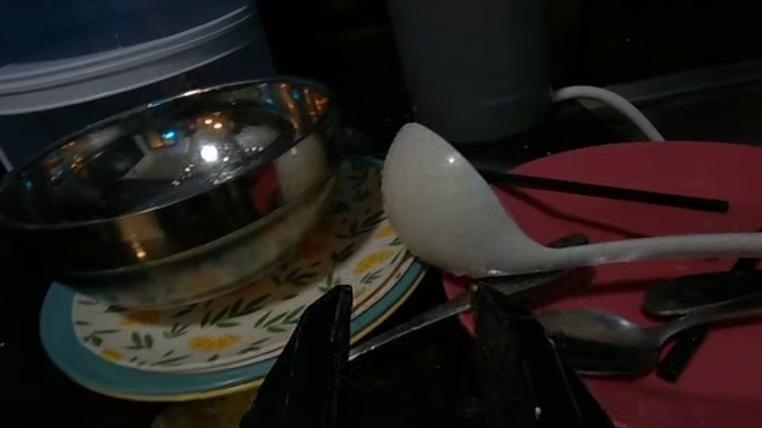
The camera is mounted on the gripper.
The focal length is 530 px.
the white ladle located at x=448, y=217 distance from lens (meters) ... 0.213
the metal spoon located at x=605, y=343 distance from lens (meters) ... 0.205
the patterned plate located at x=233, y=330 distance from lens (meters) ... 0.245
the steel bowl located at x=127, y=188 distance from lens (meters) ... 0.286
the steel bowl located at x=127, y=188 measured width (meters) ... 0.143
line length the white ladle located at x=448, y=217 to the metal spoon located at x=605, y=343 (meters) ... 0.078
